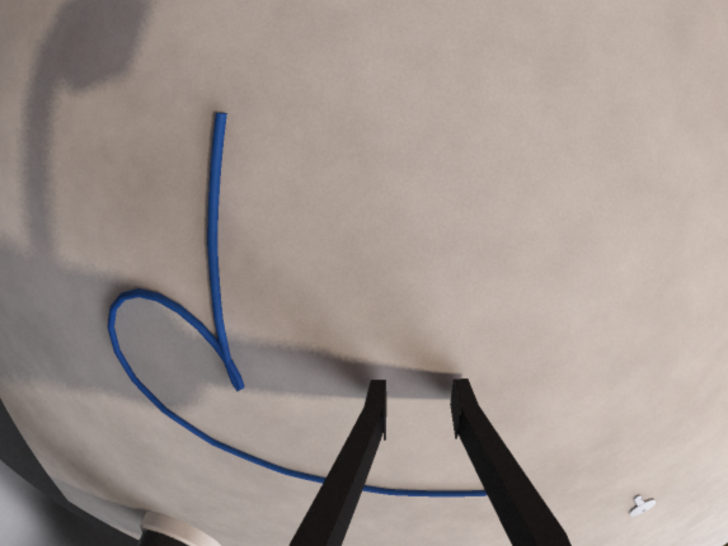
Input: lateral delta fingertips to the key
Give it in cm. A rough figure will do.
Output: right by 20
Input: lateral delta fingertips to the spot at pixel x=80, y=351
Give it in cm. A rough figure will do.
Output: left by 20
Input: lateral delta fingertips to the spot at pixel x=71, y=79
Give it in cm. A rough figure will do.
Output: left by 15
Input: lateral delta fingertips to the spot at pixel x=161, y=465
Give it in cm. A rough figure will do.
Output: left by 18
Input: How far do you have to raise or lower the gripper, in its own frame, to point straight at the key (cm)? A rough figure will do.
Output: down by 17
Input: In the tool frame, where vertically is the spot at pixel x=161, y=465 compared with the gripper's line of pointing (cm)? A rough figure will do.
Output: down by 10
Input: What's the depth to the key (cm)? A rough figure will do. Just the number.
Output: 22
